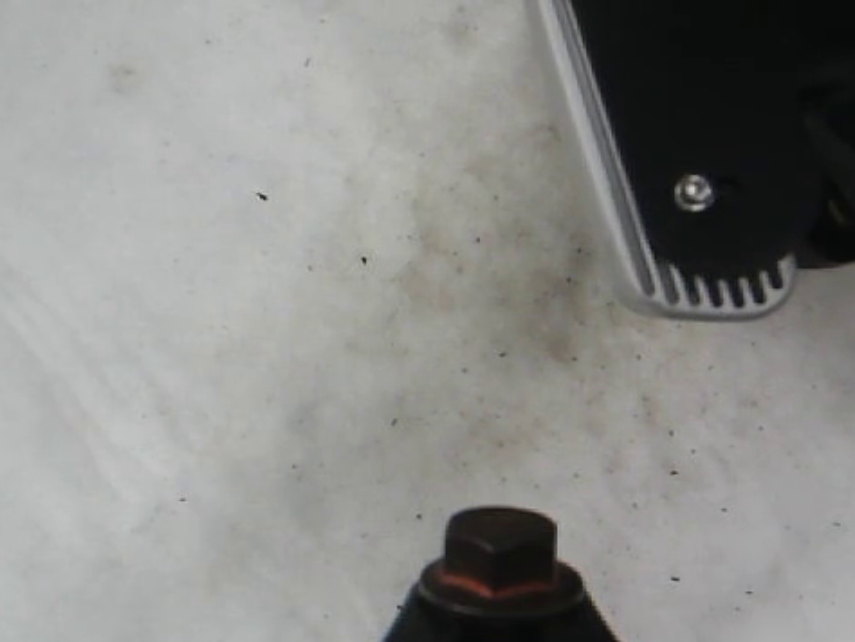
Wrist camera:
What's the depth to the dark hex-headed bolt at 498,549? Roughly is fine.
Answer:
about 0.10 meters
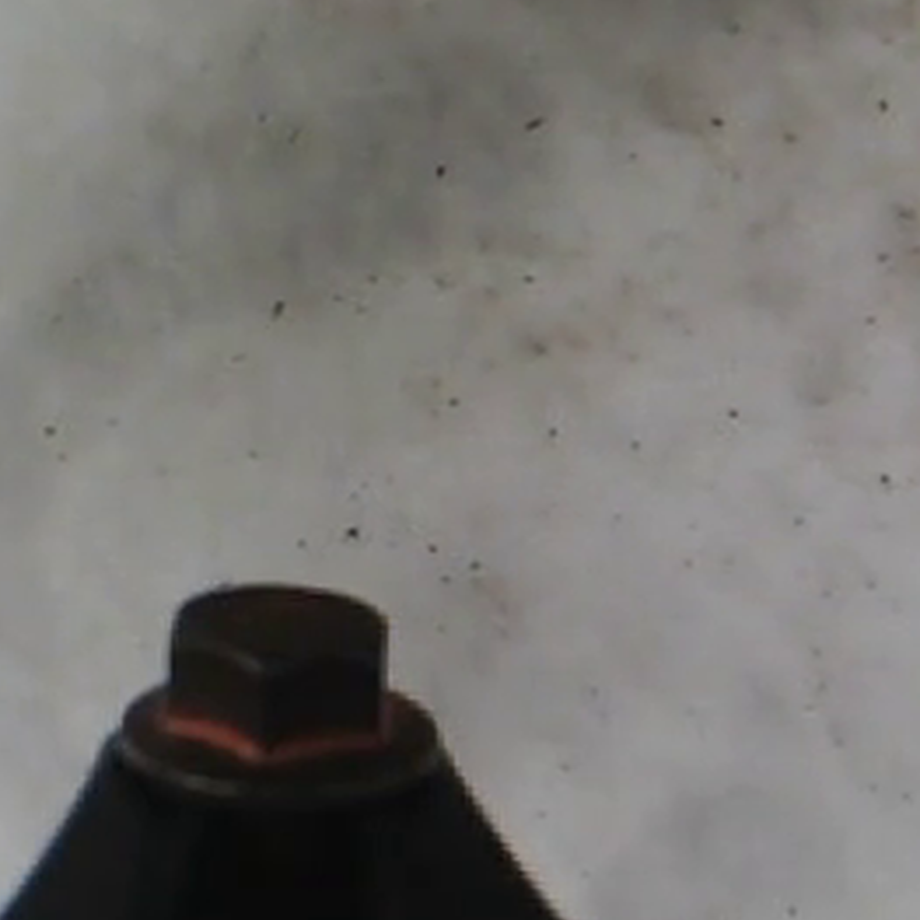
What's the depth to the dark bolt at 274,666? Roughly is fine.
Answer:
about 0.10 meters
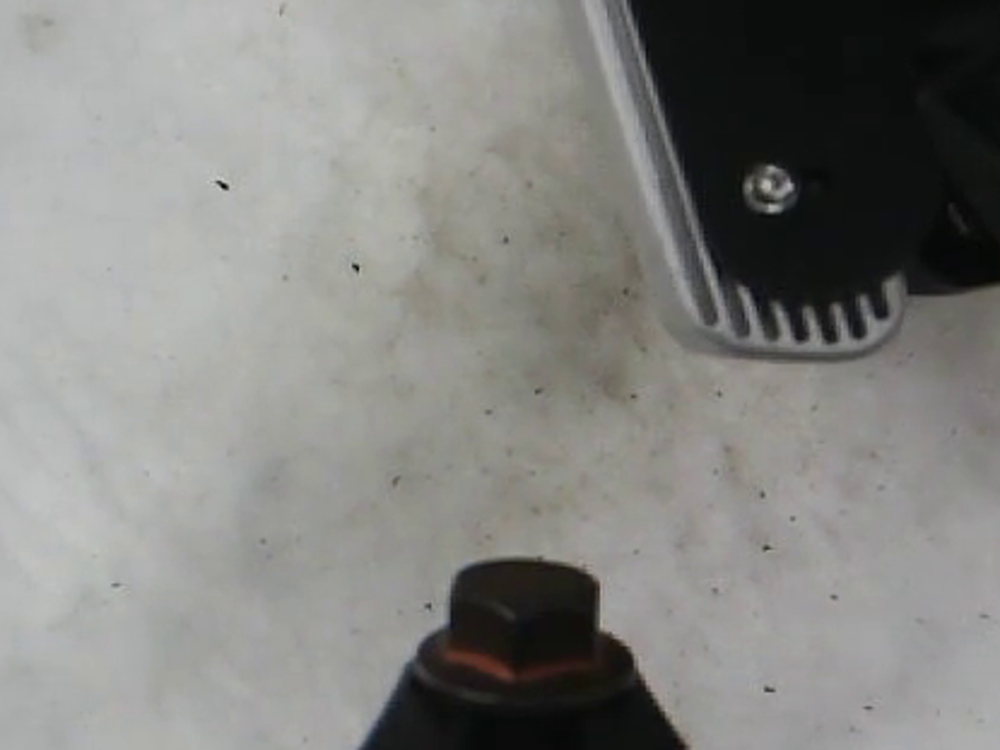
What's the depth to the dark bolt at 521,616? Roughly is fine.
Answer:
about 0.10 meters
